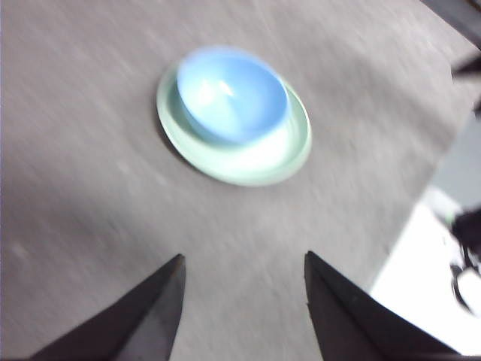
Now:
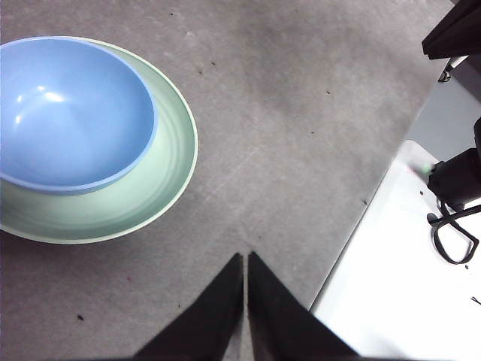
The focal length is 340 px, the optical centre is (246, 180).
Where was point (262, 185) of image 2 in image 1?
[288, 232]
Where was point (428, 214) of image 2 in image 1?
[451, 262]
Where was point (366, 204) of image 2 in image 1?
[387, 253]
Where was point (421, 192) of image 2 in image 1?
[444, 242]
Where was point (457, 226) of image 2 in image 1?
[480, 273]
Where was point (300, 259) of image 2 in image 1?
hidden
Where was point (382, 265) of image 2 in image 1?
[404, 311]
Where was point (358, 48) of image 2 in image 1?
[381, 100]
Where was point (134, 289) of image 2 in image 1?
hidden
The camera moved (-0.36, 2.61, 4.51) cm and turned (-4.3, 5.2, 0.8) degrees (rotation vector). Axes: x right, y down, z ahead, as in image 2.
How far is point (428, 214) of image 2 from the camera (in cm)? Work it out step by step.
Same point in image 1: (451, 262)
Lens distortion: small
With the camera's turn undone = (451, 262) rotated by (4.3, -5.2, -0.8) degrees = (409, 230)
Shift in x = 409 - 428 = -19 px
Pixels from centre = 409 - 246 = 163 px
Depth = (focal length · move right - pixels from centre · move ahead) / shift = (340 · (-0.36) - 163 · 4.51) / (-19) = (-122.4 - 735.13) / (-19) = -857.53 / (-19) = 45.1 cm
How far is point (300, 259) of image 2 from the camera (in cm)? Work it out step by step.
Same point in image 1: hidden, so can't triangulate
Depth by eye ≈ 35.2 cm
